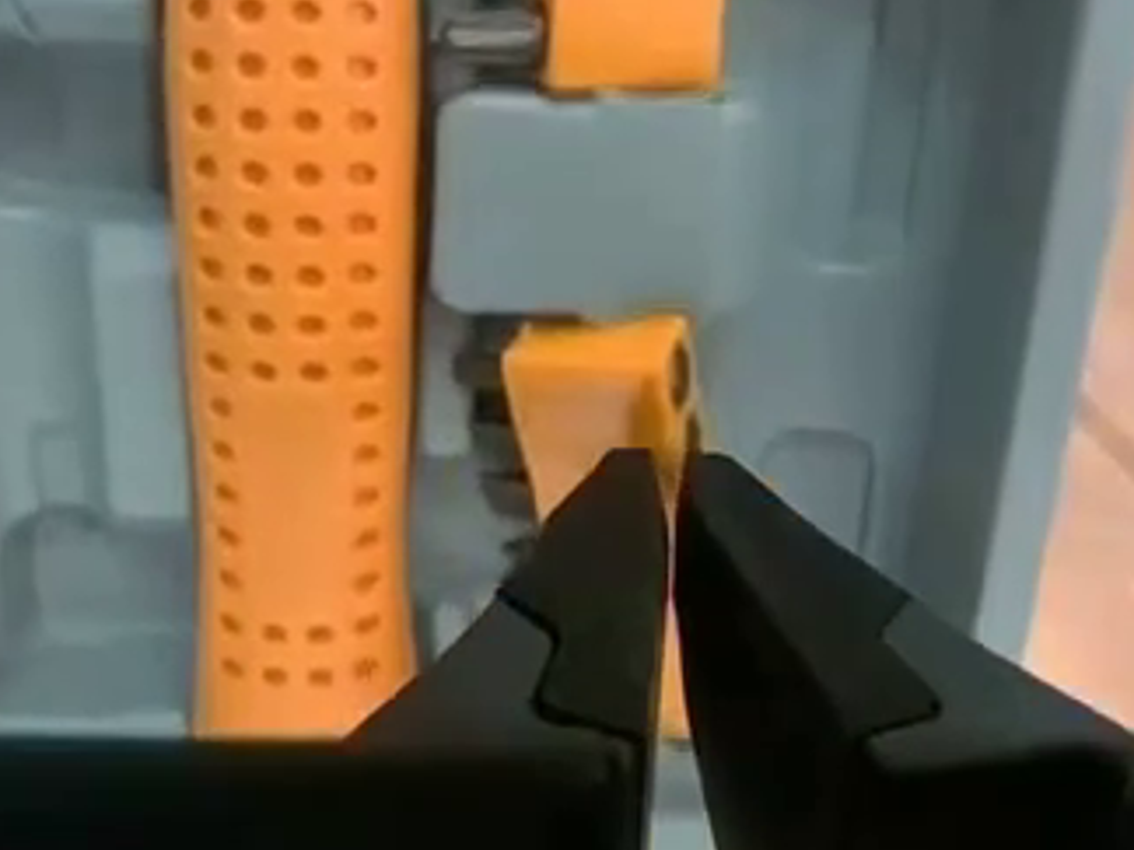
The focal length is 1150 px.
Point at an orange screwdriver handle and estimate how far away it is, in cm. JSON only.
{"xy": [292, 8], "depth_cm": 9.5}
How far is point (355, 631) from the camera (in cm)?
11.5
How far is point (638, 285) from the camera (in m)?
0.108
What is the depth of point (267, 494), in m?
0.109
